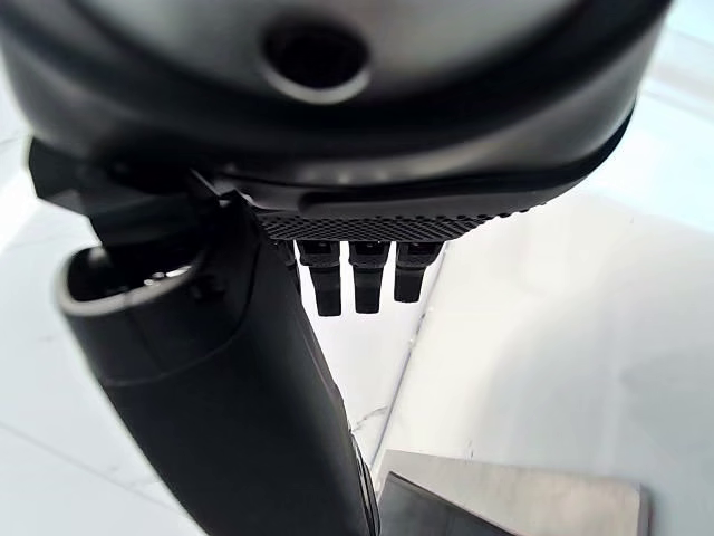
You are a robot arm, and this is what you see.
Input: Which of point 391,231 and point 151,202 is at the greater distance from the camera? Use a full sentence.
Output: Of the pair point 391,231 and point 151,202, the one farther out is point 391,231.
Input: In this image, which is closer: point 679,367 or point 61,286? Use a full sentence.
Output: Of point 679,367 and point 61,286, the shallower in depth is point 61,286.
Input: What depth would a depth sensor at the camera report for point 307,436? Use centimetres. Use a full sentence.
Output: By my estimate, point 307,436 is 6.9 centimeters from the camera.
Input: Let me know the depth of point 267,385. Use centimetres. Use a full sentence.
Output: In this image, the depth of point 267,385 is roughly 6.1 centimeters.
Input: Measure the straight-line distance from point 679,367 to point 391,231. Use centimetres. Tell me briefly.
Output: Straight-line distance, point 679,367 to point 391,231: 10.2 centimeters.
Input: Measure point 61,286 to point 307,436, straight line. Use centimetres. Use a full sentence.
Output: The actual distance between point 61,286 and point 307,436 is close to 5.0 centimeters.
